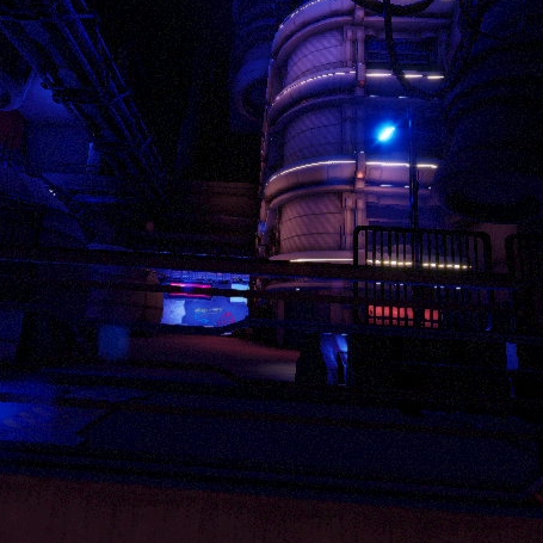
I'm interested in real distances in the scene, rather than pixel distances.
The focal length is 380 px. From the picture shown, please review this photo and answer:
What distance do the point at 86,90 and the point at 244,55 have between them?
814 inches

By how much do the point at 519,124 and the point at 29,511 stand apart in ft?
34.0

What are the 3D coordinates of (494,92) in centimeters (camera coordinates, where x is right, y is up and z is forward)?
(488, 399, 886)

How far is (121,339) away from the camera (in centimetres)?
1696

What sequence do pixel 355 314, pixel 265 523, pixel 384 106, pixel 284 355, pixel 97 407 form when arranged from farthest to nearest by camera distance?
pixel 384 106 → pixel 284 355 → pixel 355 314 → pixel 97 407 → pixel 265 523

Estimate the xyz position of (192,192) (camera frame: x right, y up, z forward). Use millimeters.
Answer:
(-7976, 7911, 37097)

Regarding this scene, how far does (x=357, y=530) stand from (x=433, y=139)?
831 inches

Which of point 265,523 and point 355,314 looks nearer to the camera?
point 265,523

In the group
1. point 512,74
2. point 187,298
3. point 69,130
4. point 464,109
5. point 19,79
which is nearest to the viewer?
point 512,74

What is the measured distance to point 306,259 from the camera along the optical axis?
1809 centimetres

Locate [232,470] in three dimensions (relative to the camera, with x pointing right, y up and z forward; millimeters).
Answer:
(-236, -1124, 2215)

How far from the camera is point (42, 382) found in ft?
17.8

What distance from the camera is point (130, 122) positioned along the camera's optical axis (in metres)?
20.5

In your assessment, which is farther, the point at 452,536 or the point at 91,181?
the point at 91,181

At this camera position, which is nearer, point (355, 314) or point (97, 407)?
point (97, 407)

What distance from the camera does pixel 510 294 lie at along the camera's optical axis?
7.17 metres

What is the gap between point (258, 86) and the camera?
3137 centimetres

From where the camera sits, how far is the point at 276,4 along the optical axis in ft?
76.1

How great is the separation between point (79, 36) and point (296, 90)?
10669mm

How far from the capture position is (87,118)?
18843mm

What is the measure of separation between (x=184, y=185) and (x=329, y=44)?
817 inches

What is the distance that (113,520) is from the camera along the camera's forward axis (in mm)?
1974

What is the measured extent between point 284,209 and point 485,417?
16477 millimetres
